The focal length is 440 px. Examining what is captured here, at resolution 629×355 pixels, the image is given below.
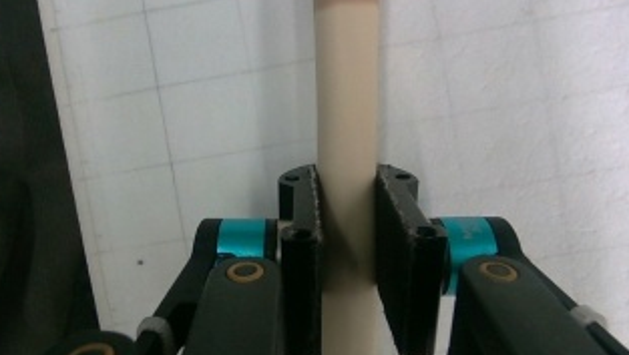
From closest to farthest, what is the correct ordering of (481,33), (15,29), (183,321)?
(183,321)
(481,33)
(15,29)

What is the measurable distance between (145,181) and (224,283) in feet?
0.191

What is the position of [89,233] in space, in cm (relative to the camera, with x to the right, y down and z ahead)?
(-5.9, 1.5, 11.2)

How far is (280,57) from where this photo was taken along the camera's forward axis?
11.1 cm

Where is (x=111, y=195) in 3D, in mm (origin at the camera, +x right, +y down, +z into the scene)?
(-53, 5, 112)

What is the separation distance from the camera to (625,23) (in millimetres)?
110

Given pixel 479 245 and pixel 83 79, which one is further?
pixel 83 79

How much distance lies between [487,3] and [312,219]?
7.5cm

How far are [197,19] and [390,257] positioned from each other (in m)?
0.077

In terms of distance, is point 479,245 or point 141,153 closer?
point 479,245

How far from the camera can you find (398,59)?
0.364ft

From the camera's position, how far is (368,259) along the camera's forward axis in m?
0.090

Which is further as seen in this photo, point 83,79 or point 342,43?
point 83,79

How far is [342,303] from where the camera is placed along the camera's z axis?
90 millimetres

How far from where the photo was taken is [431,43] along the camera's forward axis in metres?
0.111

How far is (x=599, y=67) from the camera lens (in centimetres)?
11.0

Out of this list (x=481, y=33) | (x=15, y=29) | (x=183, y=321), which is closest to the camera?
(x=183, y=321)

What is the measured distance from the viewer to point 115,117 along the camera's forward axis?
11.2 centimetres

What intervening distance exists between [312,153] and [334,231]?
0.028 meters

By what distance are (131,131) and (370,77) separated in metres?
0.064

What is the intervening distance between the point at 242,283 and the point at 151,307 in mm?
60

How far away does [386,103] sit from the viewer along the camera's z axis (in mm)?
111

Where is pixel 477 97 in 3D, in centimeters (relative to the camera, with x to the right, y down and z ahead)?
(4.1, -2.0, 11.1)
